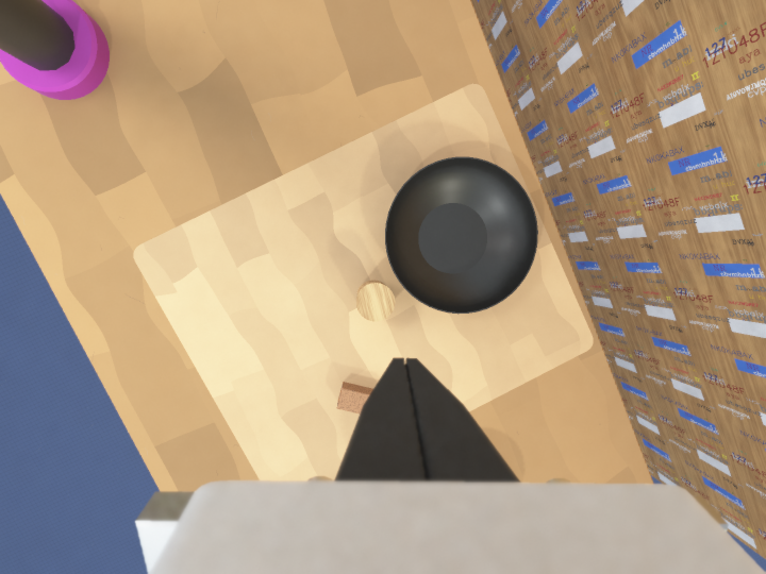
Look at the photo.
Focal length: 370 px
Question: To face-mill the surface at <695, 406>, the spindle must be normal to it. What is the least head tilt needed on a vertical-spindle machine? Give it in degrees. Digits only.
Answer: 90

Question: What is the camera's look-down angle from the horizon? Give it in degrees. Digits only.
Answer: 84

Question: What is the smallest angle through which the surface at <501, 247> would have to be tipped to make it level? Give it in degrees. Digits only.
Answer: 29

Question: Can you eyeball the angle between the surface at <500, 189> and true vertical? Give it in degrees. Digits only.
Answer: 46

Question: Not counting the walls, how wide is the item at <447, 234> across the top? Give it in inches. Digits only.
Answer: 5.9

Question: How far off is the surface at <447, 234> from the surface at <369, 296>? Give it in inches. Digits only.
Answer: 4.5

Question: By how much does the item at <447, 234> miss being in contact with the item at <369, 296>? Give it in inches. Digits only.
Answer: 0.5

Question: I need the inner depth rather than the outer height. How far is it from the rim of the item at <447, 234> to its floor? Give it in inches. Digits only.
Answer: 1.4

